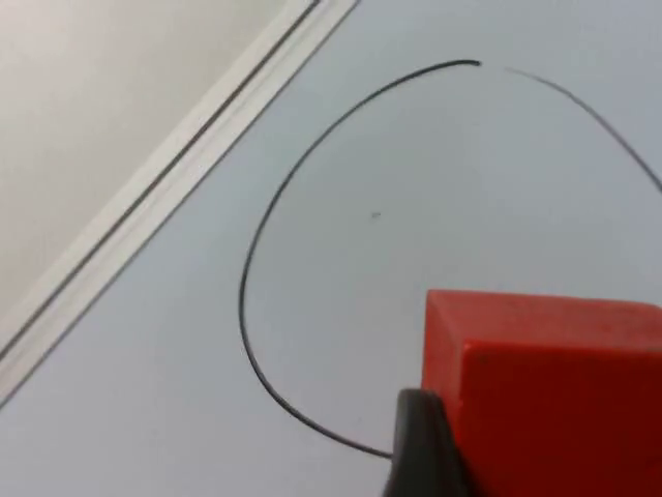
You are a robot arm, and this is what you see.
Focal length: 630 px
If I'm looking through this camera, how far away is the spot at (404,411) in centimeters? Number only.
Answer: 10.7
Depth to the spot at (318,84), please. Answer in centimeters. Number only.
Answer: 21.6
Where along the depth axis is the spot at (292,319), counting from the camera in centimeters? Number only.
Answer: 20.3
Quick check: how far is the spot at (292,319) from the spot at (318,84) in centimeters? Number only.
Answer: 8.1
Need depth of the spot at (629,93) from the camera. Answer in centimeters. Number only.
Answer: 21.4
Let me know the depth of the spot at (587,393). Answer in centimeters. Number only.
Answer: 9.3
